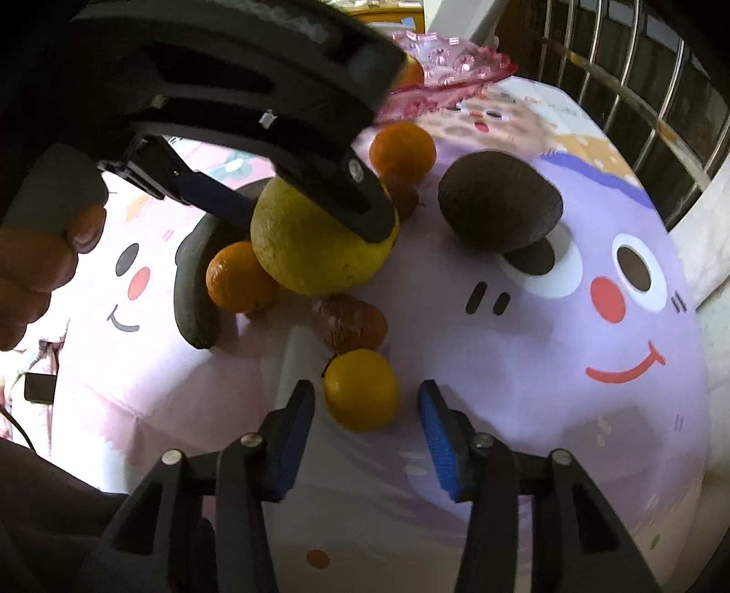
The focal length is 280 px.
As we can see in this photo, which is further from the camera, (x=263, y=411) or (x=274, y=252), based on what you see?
(x=263, y=411)

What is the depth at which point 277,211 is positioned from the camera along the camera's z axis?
3.87 inches

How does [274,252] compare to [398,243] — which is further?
[398,243]

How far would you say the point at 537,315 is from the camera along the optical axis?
0.434 ft

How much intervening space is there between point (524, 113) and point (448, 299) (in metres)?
0.270

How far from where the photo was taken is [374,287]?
152 mm

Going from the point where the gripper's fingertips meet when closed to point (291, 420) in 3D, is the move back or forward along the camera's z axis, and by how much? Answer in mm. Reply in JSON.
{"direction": "back", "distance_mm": 42}

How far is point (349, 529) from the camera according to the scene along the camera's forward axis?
0.105m

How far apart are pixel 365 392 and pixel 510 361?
7.6 cm

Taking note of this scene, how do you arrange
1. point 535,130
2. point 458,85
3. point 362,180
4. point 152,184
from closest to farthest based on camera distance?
point 362,180, point 152,184, point 458,85, point 535,130

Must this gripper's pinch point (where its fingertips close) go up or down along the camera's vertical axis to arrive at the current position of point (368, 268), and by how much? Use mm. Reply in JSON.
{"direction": "up", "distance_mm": 56}

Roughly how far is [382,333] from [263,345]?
0.069 m

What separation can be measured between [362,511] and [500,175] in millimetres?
172

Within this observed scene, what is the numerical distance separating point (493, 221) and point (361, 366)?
0.293 ft

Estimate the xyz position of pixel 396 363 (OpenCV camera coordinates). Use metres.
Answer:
(0.015, 0.024, 0.134)

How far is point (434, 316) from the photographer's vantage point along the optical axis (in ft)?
0.461

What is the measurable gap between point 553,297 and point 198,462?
18.2 centimetres

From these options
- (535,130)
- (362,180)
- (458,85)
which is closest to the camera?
(362,180)

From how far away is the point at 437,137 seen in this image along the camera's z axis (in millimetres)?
202

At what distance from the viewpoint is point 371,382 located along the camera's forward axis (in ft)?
0.345

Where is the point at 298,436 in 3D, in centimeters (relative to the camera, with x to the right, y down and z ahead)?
(-2.3, 4.1, 8.6)

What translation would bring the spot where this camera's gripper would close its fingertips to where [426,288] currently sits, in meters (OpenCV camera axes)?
(0.031, -0.050, 0.018)

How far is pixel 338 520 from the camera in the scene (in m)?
0.107

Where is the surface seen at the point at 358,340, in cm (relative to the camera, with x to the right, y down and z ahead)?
(-0.3, 1.1, 11.9)

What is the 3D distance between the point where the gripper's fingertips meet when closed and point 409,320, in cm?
4.1

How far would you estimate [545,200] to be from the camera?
11.0cm
